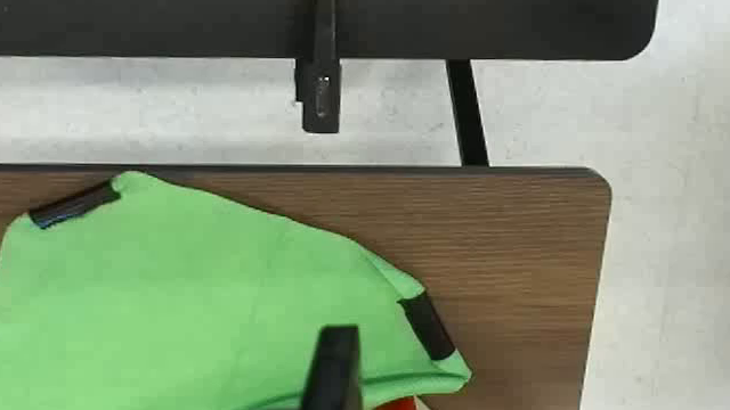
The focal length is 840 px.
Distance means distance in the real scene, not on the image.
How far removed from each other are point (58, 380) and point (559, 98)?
0.868m

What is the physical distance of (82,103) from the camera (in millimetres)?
1169

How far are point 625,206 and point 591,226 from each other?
2.643 feet

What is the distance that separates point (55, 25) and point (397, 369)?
27.5 cm

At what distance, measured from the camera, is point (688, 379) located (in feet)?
4.552

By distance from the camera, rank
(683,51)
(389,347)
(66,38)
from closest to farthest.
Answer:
(66,38)
(389,347)
(683,51)

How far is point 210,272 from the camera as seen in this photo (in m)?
0.506

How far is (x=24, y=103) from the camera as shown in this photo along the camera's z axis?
3.826ft

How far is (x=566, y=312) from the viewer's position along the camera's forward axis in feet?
1.747

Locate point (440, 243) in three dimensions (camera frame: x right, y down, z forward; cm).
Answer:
(4.7, 2.4, 51.2)

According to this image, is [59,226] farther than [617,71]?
No

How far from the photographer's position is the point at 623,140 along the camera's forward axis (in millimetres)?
1235

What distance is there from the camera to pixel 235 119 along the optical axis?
3.883ft

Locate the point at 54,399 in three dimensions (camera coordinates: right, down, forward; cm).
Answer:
(-18.8, 12.0, 52.8)

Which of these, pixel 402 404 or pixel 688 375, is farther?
pixel 688 375

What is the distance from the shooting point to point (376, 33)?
1.431 ft

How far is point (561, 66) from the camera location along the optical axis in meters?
1.193

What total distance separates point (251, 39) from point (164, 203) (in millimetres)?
112

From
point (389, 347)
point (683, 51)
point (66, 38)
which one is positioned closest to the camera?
point (66, 38)

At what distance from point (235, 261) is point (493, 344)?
0.566ft

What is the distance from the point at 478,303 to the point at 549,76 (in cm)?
73.9

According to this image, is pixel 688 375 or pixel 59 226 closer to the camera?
pixel 59 226

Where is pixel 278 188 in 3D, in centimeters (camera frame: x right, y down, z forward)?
(-4.9, -0.9, 49.5)
